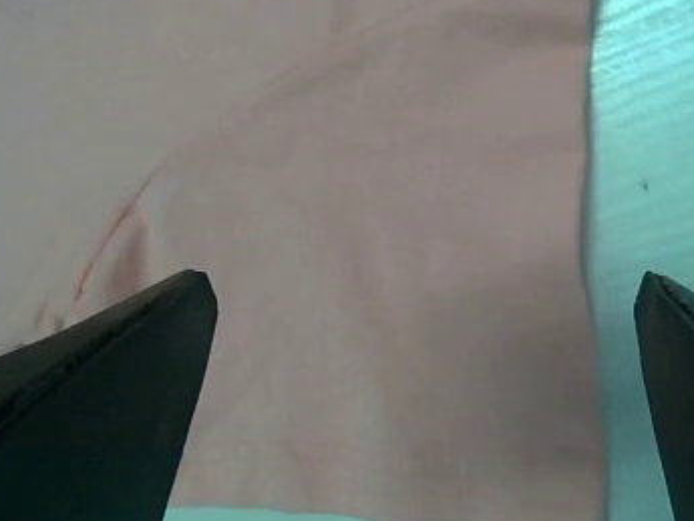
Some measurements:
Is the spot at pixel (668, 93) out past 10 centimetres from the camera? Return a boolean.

true

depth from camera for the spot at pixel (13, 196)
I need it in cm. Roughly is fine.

roughly 33 centimetres

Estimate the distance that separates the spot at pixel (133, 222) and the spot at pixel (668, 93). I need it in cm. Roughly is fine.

roughly 19 centimetres

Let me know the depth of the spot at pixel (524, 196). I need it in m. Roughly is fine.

roughly 0.23 metres

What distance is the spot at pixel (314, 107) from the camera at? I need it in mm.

roughly 259 millimetres

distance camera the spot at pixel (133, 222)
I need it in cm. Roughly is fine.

roughly 30 centimetres

